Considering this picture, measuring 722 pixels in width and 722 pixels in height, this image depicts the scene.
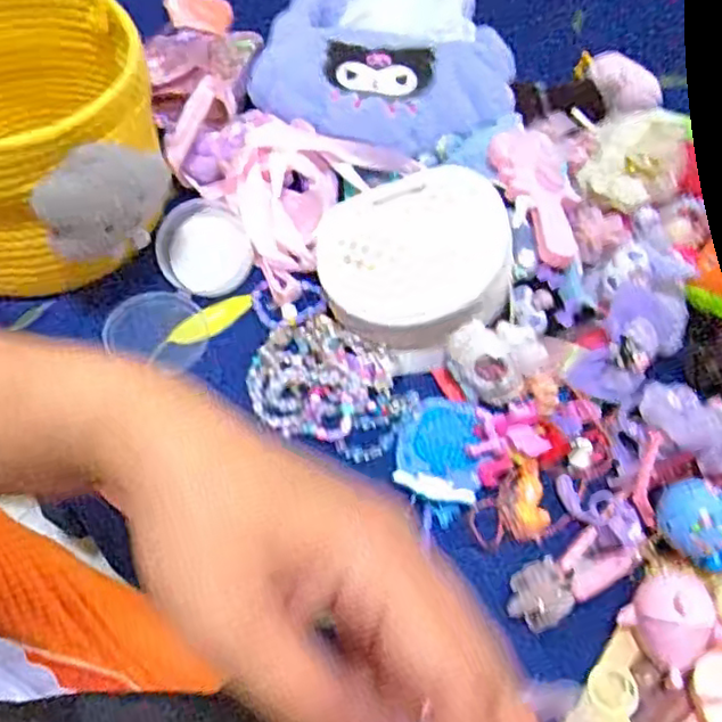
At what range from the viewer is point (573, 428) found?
55.5 centimetres

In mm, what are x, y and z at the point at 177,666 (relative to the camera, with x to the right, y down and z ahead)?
(-122, 202, 476)

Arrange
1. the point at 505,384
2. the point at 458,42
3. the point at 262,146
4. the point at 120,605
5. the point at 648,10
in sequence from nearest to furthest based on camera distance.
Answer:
the point at 120,605
the point at 505,384
the point at 262,146
the point at 458,42
the point at 648,10

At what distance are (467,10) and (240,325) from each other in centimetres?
40.3

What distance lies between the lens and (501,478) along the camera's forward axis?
533mm

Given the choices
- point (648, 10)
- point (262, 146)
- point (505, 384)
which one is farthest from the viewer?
point (648, 10)

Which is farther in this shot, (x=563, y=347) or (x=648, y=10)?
(x=648, y=10)

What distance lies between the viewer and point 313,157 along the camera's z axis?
2.063 feet

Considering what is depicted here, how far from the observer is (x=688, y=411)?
1.734 ft

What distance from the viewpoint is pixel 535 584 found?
48.0cm

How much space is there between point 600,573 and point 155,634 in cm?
30.4

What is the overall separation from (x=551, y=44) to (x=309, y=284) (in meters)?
0.472

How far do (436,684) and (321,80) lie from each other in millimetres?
609

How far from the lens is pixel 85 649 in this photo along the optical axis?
0.468 meters

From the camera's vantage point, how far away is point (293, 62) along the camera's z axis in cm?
69.5

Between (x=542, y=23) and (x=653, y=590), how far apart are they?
0.682 metres

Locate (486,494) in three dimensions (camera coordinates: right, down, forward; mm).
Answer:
(91, 97, 521)

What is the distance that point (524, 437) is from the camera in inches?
20.87

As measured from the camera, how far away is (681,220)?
600 millimetres

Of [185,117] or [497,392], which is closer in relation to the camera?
[497,392]

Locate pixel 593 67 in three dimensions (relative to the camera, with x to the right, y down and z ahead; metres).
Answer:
(0.234, -0.295, 0.725)

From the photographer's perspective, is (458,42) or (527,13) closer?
(458,42)

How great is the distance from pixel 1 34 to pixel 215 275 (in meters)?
0.272
